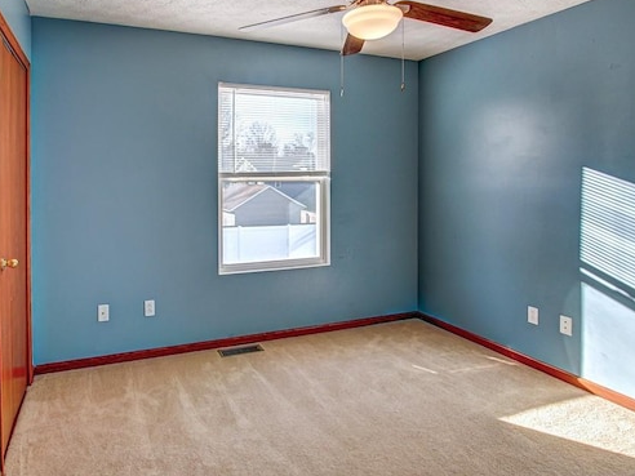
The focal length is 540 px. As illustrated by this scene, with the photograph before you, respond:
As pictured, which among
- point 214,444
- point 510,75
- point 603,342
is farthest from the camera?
point 510,75

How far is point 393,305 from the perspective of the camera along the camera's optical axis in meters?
4.93

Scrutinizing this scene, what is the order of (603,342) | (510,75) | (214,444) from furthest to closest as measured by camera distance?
(510,75)
(603,342)
(214,444)

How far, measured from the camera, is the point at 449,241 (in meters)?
4.59

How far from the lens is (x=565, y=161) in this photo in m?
3.44

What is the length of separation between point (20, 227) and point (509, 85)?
336cm

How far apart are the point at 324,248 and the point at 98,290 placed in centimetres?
182

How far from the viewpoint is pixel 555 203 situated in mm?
3545

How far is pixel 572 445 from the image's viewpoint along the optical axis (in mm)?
2645

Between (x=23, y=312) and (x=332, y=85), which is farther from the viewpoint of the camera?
(x=332, y=85)

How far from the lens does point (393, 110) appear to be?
478 centimetres

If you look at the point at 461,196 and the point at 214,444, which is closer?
the point at 214,444

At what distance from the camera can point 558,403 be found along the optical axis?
315cm

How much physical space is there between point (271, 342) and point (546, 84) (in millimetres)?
2769

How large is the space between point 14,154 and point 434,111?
3250 mm

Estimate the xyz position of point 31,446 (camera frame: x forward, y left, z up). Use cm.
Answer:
(266, 139, -102)

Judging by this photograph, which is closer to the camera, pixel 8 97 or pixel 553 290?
pixel 8 97

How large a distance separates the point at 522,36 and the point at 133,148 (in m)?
2.85

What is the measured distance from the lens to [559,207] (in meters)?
3.52

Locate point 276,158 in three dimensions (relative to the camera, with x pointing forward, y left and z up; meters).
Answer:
(4.37, 0.33, 0.65)

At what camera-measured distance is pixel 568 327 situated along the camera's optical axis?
3.48m

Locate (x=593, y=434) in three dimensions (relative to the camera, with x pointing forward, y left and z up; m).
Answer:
(2.77, -1.43, -1.02)

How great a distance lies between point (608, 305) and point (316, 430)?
1.89 metres
